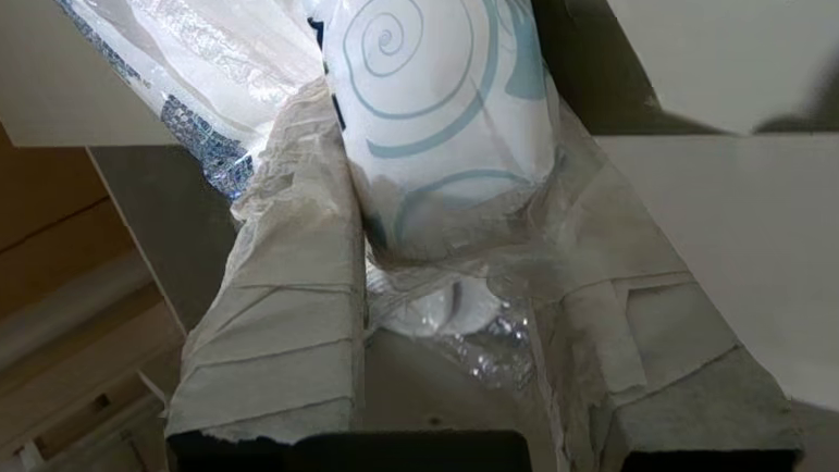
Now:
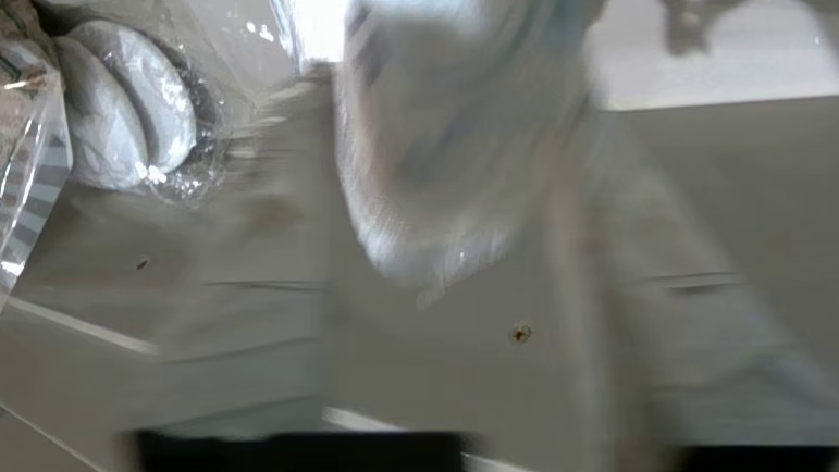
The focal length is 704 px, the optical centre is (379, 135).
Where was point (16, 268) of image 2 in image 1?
hidden
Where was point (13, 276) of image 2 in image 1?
hidden
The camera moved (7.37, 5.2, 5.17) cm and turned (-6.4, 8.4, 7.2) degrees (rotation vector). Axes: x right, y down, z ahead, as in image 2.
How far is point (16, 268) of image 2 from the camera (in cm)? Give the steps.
In image 1: hidden, so can't triangulate
Estimated depth ≈ 49.4 cm
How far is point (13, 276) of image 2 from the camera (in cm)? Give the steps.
In image 1: hidden, so can't triangulate
Estimated depth ≈ 48.9 cm
